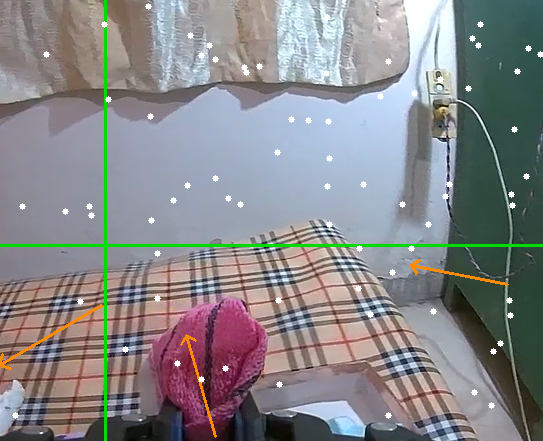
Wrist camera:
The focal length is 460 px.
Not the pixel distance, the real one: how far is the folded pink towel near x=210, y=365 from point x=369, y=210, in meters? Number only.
1.074
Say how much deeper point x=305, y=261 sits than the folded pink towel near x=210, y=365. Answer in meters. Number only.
0.517
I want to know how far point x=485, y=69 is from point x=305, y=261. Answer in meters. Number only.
0.651
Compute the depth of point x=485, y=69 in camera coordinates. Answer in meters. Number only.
0.906
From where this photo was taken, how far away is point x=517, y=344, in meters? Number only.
0.859
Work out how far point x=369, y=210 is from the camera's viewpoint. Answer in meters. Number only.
1.153
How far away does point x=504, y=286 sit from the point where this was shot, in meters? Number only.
0.916
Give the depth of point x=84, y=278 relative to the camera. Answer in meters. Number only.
0.618
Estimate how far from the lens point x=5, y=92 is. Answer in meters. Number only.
0.871
